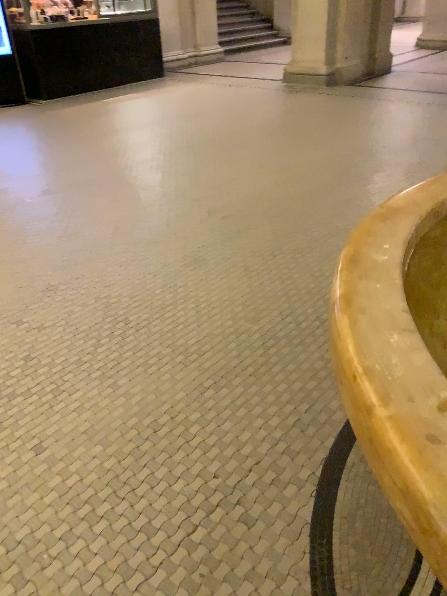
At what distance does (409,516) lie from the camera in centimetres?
58

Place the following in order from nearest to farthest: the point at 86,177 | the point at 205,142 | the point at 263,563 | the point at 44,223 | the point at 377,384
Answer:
the point at 377,384
the point at 263,563
the point at 44,223
the point at 86,177
the point at 205,142

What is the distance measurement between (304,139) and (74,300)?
3238mm

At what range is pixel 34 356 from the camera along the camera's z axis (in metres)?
2.11

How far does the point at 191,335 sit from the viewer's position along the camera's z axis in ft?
7.13

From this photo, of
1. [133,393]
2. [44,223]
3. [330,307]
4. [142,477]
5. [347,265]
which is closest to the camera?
[330,307]

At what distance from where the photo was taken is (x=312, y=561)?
130 cm

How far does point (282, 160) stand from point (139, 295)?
2.36m

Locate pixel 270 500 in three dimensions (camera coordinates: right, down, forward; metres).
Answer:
(0.14, 0.62, 1.46)

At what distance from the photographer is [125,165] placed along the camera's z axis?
4367mm

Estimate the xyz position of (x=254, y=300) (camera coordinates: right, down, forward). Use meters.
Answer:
(0.15, 0.04, 2.40)

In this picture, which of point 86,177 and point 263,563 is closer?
point 263,563

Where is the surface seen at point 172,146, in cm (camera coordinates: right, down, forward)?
(-49, -141, 480)

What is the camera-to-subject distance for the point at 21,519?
1446 millimetres

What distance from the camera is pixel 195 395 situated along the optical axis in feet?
6.07

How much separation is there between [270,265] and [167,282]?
1.87ft

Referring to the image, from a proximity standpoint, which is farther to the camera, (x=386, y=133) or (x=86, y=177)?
(x=386, y=133)

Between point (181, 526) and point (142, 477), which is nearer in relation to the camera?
point (181, 526)

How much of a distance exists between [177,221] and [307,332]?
1.45 m

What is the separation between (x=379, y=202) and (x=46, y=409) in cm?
261

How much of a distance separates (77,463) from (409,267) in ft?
3.89

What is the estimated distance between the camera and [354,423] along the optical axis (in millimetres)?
707

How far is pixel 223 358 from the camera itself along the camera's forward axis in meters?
2.03
